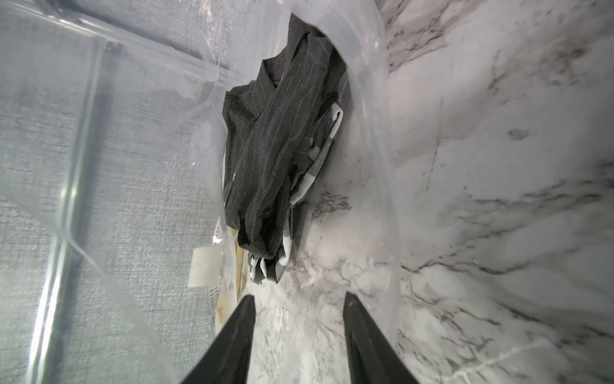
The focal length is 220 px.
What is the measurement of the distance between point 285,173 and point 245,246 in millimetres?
80

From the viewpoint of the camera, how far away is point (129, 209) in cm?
61.4

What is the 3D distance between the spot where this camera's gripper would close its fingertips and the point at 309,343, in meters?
0.153

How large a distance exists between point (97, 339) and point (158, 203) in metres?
0.367

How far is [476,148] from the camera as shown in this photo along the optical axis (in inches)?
4.27

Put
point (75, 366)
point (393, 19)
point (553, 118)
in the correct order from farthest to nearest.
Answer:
point (75, 366) → point (393, 19) → point (553, 118)

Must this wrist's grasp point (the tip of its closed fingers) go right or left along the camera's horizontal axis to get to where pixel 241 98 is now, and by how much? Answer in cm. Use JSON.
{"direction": "left", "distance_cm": 9.3}

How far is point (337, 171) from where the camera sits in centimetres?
21.0

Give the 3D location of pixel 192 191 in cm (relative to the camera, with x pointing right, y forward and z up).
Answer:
(-34.1, 68.7, -1.7)

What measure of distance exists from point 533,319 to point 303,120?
0.159 meters

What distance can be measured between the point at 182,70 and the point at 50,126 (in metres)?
0.350

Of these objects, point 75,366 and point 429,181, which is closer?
point 429,181

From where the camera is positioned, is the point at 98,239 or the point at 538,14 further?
the point at 98,239

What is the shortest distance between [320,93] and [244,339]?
0.158 meters

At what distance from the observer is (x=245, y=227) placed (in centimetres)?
21.5

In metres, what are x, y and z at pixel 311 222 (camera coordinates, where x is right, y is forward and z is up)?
(0.014, 0.239, -0.037)

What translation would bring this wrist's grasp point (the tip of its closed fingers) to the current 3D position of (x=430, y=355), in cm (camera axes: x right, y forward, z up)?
(7.0, 2.0, -3.4)

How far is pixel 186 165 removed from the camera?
68.1 cm

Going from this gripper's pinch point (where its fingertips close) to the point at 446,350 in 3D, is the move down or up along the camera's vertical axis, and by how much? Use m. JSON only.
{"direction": "down", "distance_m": 0.027}

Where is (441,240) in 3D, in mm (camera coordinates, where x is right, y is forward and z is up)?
(78, 118, -28)

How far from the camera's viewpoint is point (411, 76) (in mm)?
149

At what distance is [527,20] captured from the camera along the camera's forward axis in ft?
0.320

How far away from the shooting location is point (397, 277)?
0.453 feet

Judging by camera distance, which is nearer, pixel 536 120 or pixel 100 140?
pixel 536 120

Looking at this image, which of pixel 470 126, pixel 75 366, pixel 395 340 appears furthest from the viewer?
pixel 75 366

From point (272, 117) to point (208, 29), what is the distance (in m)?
0.493

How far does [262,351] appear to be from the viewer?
307 mm
